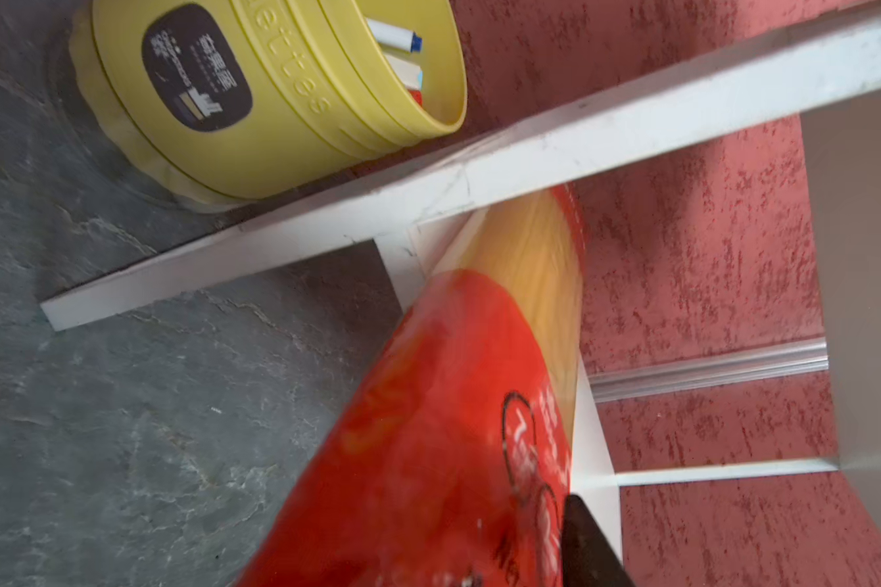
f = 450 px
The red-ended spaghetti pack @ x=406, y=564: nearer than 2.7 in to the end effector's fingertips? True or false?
True
